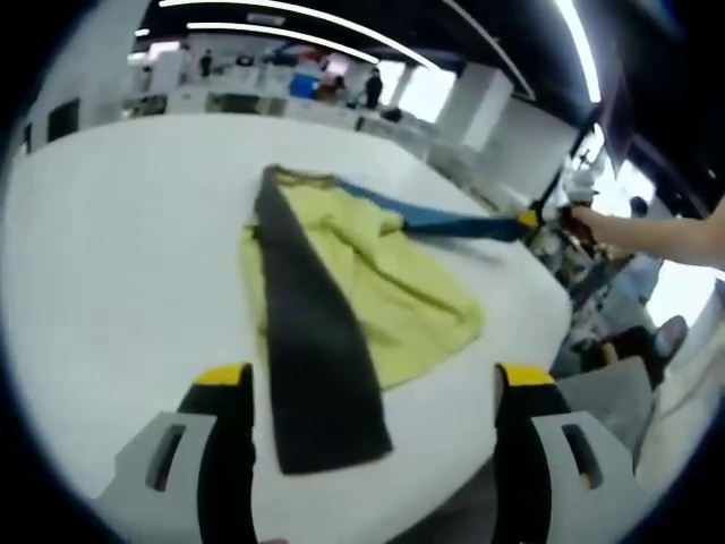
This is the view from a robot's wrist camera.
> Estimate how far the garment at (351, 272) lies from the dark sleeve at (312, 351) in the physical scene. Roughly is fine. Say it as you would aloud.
Twelve centimetres.
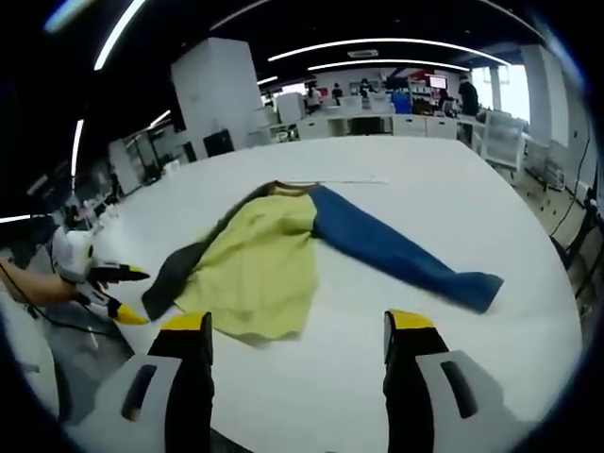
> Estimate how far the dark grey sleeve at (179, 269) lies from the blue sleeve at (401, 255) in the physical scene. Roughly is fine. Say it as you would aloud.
Thirty-six centimetres.
